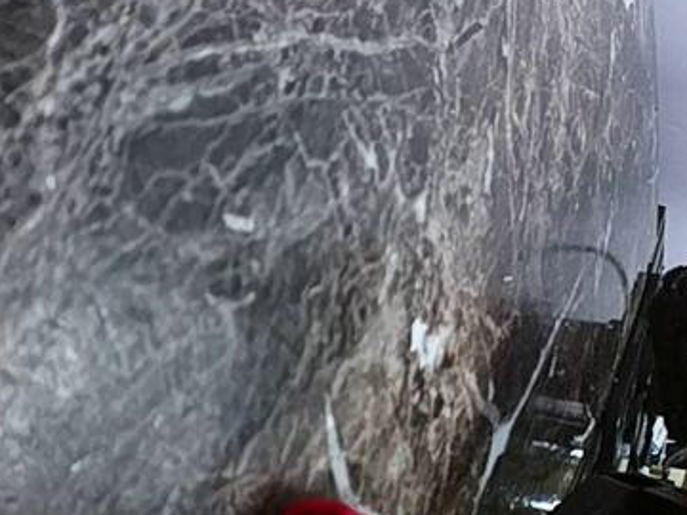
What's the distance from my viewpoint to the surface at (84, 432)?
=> 6.2cm.
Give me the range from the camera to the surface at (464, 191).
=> 13.9cm.
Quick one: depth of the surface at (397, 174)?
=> 11.2cm.
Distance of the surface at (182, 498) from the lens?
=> 7.5cm.
